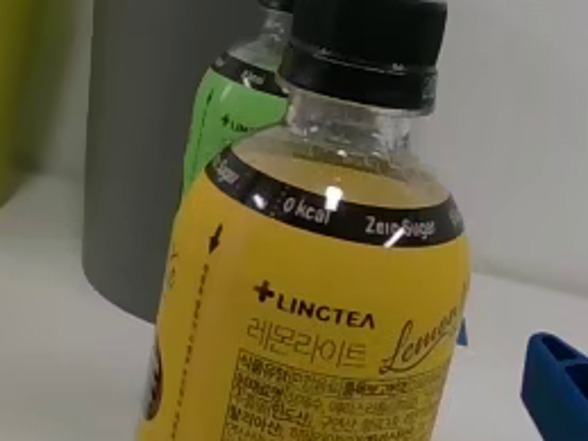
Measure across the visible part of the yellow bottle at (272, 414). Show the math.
Actual span ≈ 5.8 cm
Endpoints: (149, 394), (429, 440)
Span in pixels = sqrt((429 - 149)^2 + (440 - 394)^2) = 284 px
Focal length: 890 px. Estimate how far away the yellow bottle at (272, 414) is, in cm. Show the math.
Distance = focal length * actual span / span in pixels = 890 * 5.8 / 284 = 18.2 cm
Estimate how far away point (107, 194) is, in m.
0.471
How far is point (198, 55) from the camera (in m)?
0.414
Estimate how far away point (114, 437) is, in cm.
36.5
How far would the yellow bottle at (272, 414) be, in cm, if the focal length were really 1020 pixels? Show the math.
Distance = focal length * actual span / span in pixels = 1020 * 5.8 / 284 = 20.8 cm
